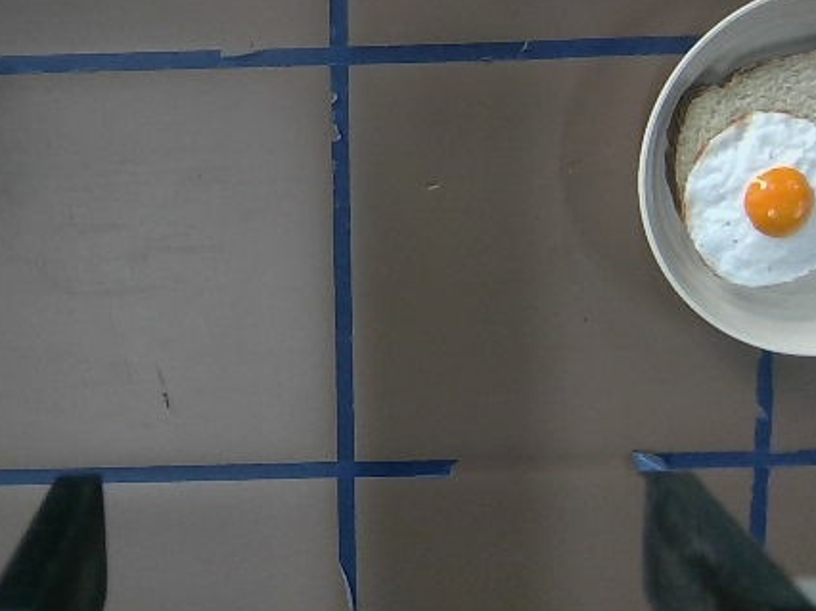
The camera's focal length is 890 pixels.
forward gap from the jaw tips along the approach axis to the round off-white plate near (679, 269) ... 12.4 inches
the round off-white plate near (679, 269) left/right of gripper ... Right
